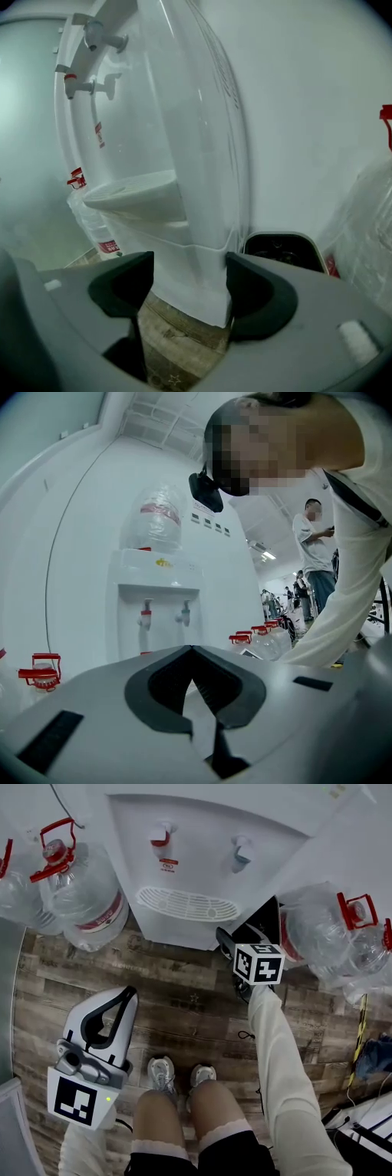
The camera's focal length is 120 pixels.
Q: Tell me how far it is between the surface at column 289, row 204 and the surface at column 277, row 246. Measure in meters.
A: roughly 0.127 metres
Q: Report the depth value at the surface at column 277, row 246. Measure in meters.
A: The camera is 0.289 metres from the surface at column 277, row 246.
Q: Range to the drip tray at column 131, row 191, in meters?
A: Maybe 0.083 metres.
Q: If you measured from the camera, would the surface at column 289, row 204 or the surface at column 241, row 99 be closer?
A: It's the surface at column 241, row 99.
